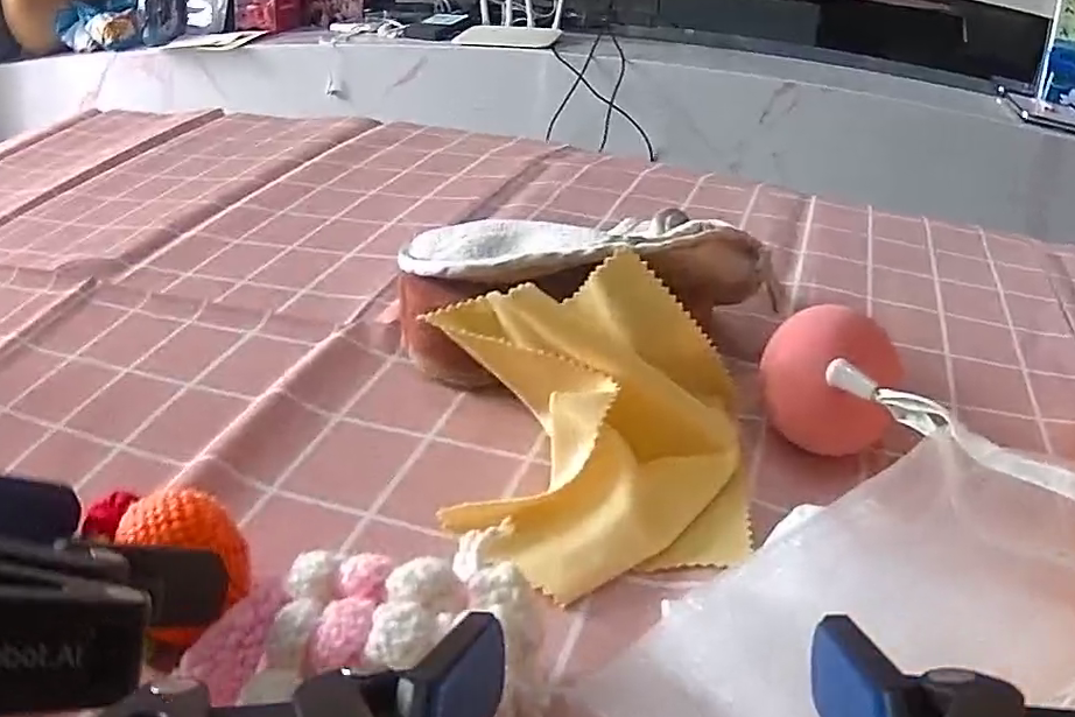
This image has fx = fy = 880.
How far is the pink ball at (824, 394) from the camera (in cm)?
29.5
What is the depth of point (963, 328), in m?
0.404
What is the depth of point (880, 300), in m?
0.423
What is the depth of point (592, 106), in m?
1.480
